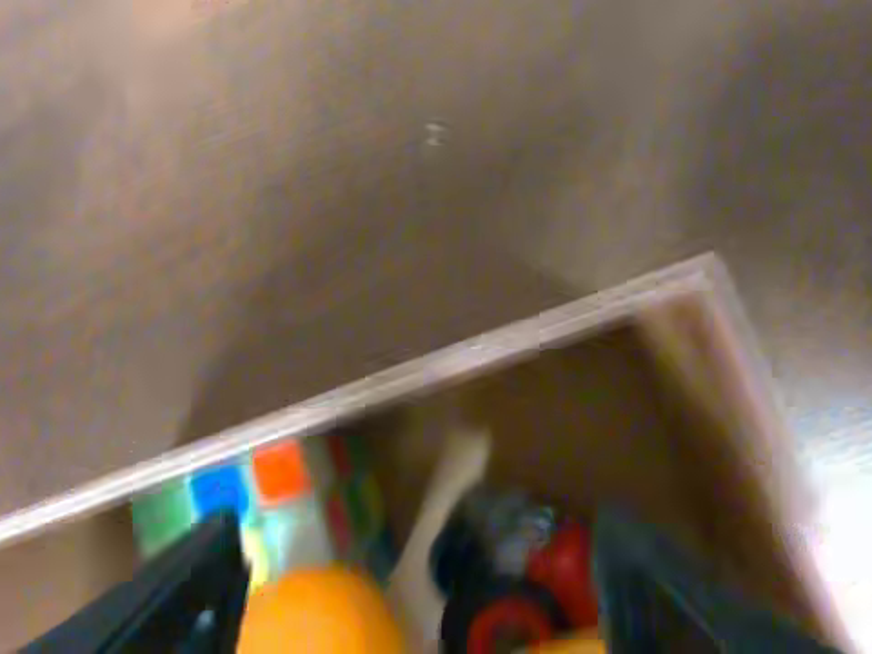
What is the depth gap between the gripper fingertips and the cube near (249, 495), along the approach direction only? Round it.
=> About 2 inches
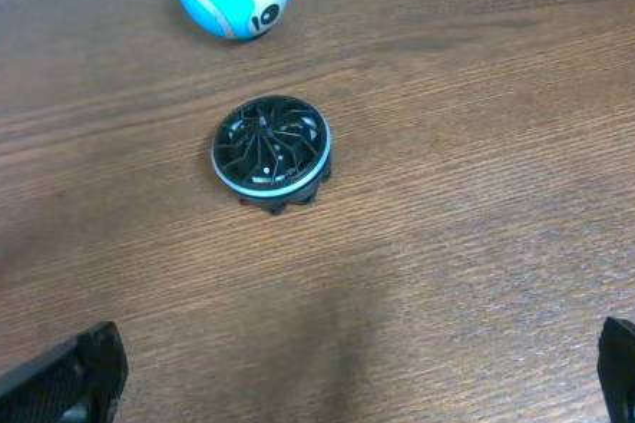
What is the depth gap between the gripper fingertips and the black round disc toy, along the approach direction only? Round it.
=> About 4 inches
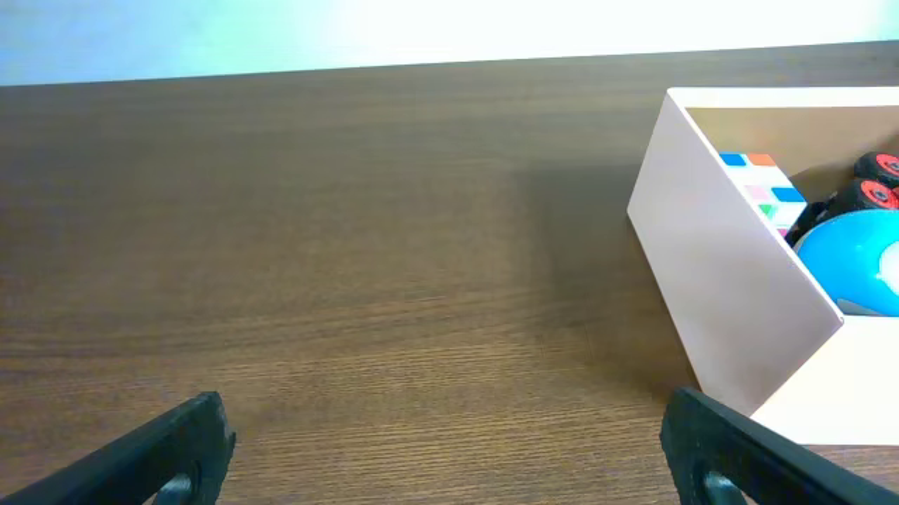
What is the depth gap between the gripper fingertips and the blue toy near (857, 267), along the approach direction only? Round it.
=> About 3 inches
